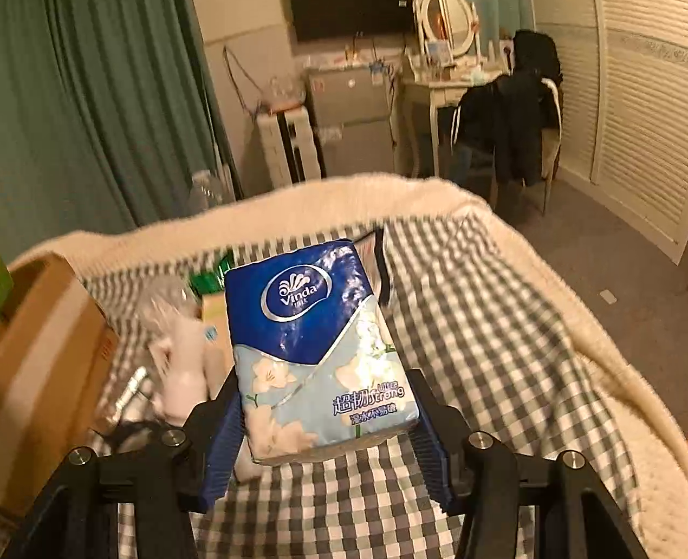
Input: What depth does the camera see the small green packet at (214, 276) at?
Output: 39.9 centimeters.
Input: What depth does the camera see the white bottle at (187, 374) at?
Output: 26.4 centimeters.
Input: What depth does the camera see the checked cloth at (463, 357) at?
Output: 26.8 centimeters.
Input: What depth does the camera see pixel (344, 384) at?
Output: 9.4 centimeters.
Input: What depth does the camera see the blue Vinda tissue pack at (317, 346) at?
Output: 10.0 centimeters.
Input: What depth does the camera see pixel (569, 101) at?
Output: 166.2 centimeters.
Input: Pixel (550, 376) vs pixel (103, 468), which is nearer the lens?
Output: Pixel (103, 468).
